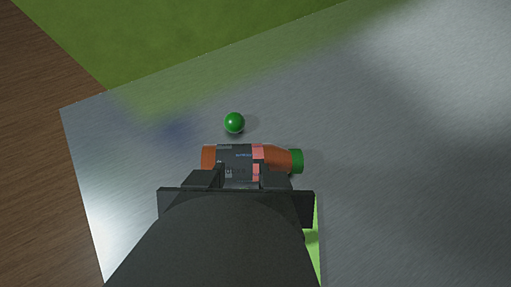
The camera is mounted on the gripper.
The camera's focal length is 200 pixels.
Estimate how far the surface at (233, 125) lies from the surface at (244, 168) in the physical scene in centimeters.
6.1 cm

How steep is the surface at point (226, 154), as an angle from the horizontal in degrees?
13°

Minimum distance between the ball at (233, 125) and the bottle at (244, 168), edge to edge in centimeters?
2.0 cm

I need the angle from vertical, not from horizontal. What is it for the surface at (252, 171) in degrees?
50°

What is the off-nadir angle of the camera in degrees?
19°

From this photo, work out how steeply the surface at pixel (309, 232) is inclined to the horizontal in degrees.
0°

